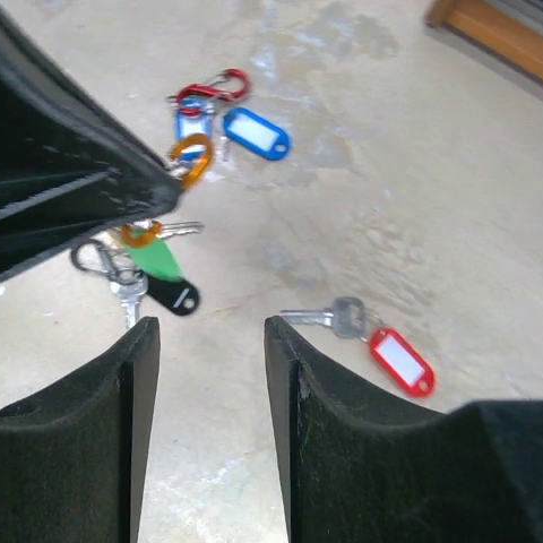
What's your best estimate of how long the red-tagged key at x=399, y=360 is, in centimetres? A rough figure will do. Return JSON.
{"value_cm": 5}

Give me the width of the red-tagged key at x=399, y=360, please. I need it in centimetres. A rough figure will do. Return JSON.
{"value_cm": 2}

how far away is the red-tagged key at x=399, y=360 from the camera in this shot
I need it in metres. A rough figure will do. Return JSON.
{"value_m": 0.27}

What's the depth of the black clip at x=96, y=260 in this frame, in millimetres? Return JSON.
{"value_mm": 293}

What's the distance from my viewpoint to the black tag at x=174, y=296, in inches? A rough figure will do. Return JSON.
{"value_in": 11}

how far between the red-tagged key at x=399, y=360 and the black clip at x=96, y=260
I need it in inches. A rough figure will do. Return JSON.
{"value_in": 8}

